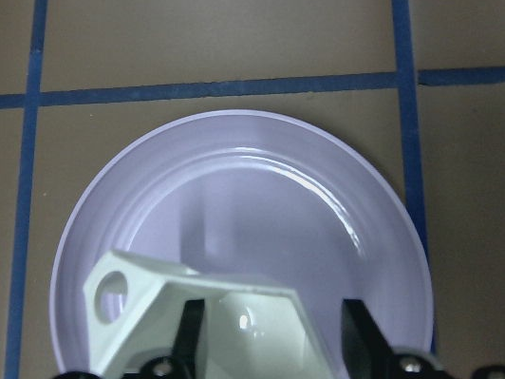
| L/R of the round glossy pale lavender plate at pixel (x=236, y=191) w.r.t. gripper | left |
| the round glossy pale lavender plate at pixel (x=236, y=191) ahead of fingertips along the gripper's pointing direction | 0.096 m |
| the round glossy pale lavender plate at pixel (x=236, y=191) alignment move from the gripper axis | left 0.017 m; up 0.030 m |
